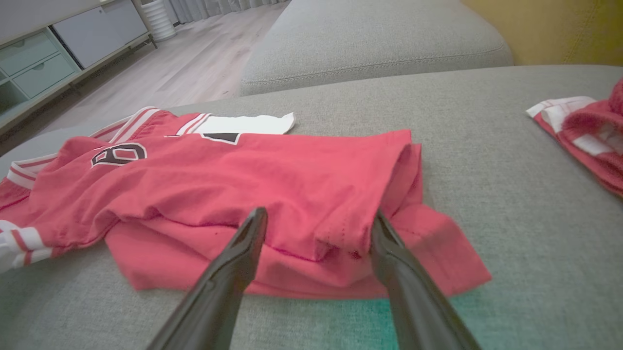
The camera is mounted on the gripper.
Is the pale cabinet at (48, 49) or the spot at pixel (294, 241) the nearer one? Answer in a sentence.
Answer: Between the pale cabinet at (48, 49) and the spot at pixel (294, 241), the one more in the foreground is the spot at pixel (294, 241).
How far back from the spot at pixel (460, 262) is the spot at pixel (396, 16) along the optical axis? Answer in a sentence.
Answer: The difference in camera distance, the spot at pixel (396, 16) minus the spot at pixel (460, 262), is 389 mm.
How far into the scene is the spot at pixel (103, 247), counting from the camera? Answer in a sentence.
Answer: The photo places the spot at pixel (103, 247) at a depth of 177 mm.
